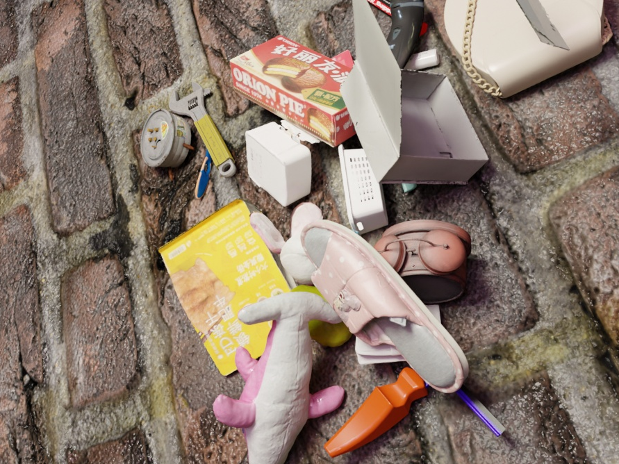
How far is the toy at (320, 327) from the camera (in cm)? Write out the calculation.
Edge pixels: (293, 288), (339, 346)
Physical span across the line of sight ≈ 10.5 cm
Span in pixels = √((339 − 293)² + (346 − 288)²) = 74 px
Focal length ≈ 640 px
Distance = focal length × physical span / span in pixels = 640 × 10.5 / 74 = 90.8 cm
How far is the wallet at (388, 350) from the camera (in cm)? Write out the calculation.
Edge pixels: (357, 358), (440, 319)
Physical span across the line of sight ≈ 12.2 cm
Span in pixels = √((440 − 357)² + (358 − 319)²) = 92 px
Distance = focal length × physical span / span in pixels = 640 × 12.2 / 92 = 84.9 cm
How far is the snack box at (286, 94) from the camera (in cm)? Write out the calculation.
Edge pixels: (229, 60), (355, 132)
Physical span across the line of sight ≈ 22.4 cm
Span in pixels = √((355 − 229)² + (132 − 60)²) = 145 px
Distance = focal length × physical span / span in pixels = 640 × 22.4 / 145 = 98.9 cm
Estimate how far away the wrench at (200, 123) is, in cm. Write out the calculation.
Edge pixels: (171, 92), (234, 174)
Physical span across the line of sight ≈ 18.2 cm
Span in pixels = √((234 − 171)² + (174 − 92)²) = 103 px
Distance = focal length × physical span / span in pixels = 640 × 18.2 / 103 = 113.1 cm
